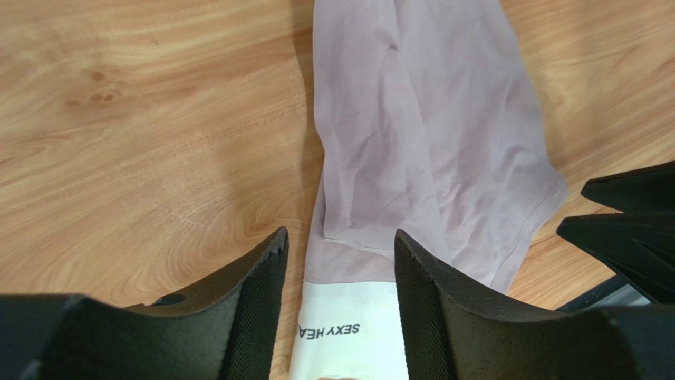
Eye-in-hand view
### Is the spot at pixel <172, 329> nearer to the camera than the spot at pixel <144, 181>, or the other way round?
spot at pixel <172, 329>

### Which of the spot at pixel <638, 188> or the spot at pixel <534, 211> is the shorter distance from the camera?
spot at pixel <638, 188>

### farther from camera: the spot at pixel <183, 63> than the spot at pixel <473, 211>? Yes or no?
No.

